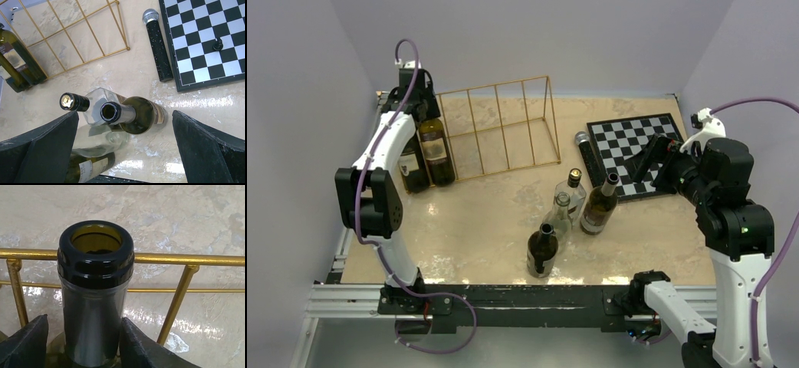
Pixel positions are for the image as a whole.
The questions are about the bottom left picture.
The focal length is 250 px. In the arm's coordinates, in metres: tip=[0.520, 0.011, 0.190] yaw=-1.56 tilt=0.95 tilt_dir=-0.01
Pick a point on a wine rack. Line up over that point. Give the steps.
Wine rack: pixel (221, 261)
Going straight down, the gripper lands at: (82, 320)
Error right in the picture ≈ 0.065 m
Error up in the picture ≈ 0.030 m
Picture right, in the arm's axes = (cos(yaw), sin(yaw)) = (cos(-1.56), sin(-1.56)) = (0.011, -1.000)
Picture up, in the arm's axes = (-sin(yaw), cos(yaw)) = (1.000, 0.011)
Move = error right × picture right + error up × picture up = 0.065 × (0.011, -1.000) + 0.030 × (1.000, 0.011) = (0.031, -0.065) m
New position = tip + move = (0.520, 0.011) + (0.031, -0.065) = (0.551, -0.054) m
Distance to move = √(0.031² + (-0.065)²) = 0.072 m
Lined up already (within 0.02 m)? 0.072 ≥ 0.02, so no
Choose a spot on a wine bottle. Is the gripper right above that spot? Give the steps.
Wine bottle: pixel (95, 283)
Going straight down, the gripper lands at: (82, 320)
Error right in the picture ≈ 0.005 m
Error up in the picture ≈ 0.017 m
Picture right, in the arm's axes = (cos(yaw), sin(yaw)) = (cos(-1.56), sin(-1.56)) = (0.011, -1.000)
Picture up, in the arm's axes = (-sin(yaw), cos(yaw)) = (1.000, 0.011)
Move = error right × picture right + error up × picture up = 0.005 × (0.011, -1.000) + 0.017 × (1.000, 0.011) = (0.017, -0.005) m
New position = tip + move = (0.520, 0.011) + (0.017, -0.005) = (0.537, 0.006) m
Distance to move = √(0.017² + (-0.005)²) = 0.018 m
Lined up (within 0.02 m)? 0.018 < 0.02, so yes
